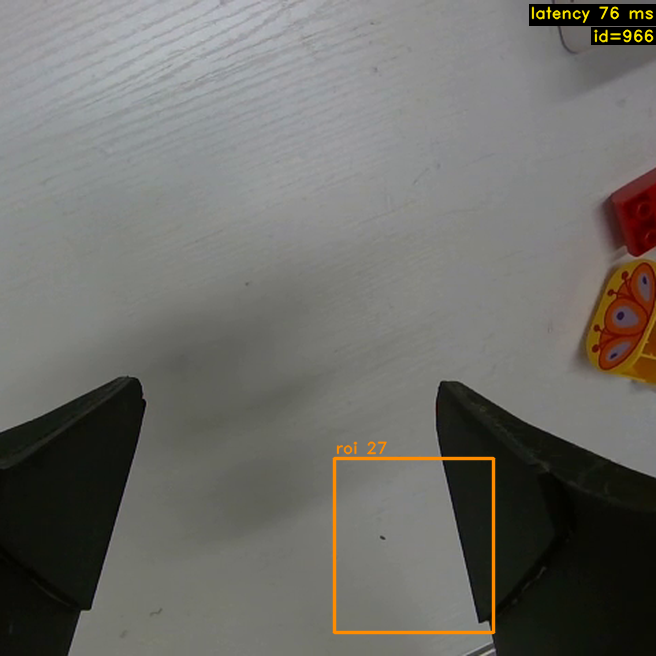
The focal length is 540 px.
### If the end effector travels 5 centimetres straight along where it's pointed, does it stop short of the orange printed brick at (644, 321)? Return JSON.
{"result": true}

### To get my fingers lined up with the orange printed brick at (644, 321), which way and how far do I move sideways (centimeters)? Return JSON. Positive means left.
{"left_cm": -17.6}

